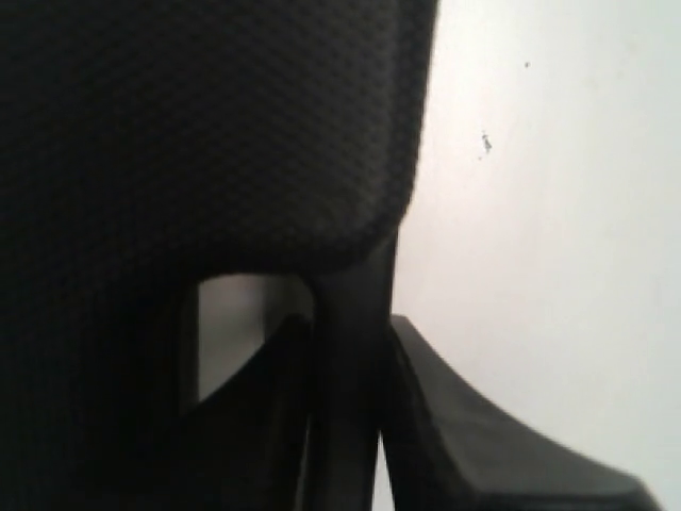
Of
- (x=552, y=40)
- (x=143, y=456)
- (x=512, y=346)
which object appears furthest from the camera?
(x=512, y=346)

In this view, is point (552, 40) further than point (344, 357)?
Yes

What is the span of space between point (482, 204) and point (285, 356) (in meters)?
0.069

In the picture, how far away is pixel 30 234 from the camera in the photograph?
6.6cm

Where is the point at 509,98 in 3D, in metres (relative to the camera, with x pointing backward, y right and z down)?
(-0.130, 0.042, -0.034)

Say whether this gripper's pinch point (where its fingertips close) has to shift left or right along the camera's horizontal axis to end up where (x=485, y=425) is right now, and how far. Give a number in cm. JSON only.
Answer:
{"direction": "right", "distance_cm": 1.8}

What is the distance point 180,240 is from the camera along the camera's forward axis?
0.224 ft

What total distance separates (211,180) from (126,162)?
10 millimetres

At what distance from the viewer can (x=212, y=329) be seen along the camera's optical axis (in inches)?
5.29

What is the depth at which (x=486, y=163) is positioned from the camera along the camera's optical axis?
0.438 ft

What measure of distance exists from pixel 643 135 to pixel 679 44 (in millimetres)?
23

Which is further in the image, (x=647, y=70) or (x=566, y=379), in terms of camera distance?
(x=566, y=379)

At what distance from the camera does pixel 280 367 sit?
0.090 meters

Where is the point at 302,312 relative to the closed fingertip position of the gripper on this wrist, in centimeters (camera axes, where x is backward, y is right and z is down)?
(-1.6, -1.1, -1.4)

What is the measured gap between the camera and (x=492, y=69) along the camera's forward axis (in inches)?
5.02

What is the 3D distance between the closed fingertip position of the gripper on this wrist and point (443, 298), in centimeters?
3.8

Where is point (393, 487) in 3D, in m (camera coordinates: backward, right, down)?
(-0.104, 0.011, 0.049)

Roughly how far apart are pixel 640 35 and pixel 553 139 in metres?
0.032

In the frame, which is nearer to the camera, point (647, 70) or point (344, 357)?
point (344, 357)

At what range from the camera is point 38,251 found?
6.6 centimetres

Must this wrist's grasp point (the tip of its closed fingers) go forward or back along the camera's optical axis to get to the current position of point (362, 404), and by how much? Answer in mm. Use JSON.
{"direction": "back", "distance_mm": 18}

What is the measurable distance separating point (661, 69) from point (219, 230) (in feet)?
0.403

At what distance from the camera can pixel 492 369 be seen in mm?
149

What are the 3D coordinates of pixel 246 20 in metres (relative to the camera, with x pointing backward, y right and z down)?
(-0.063, -0.011, -0.026)

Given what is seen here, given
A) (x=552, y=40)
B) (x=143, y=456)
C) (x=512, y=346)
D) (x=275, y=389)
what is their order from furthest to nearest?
(x=512, y=346)
(x=552, y=40)
(x=275, y=389)
(x=143, y=456)

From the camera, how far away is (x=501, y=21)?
125 millimetres

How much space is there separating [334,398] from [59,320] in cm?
5.2
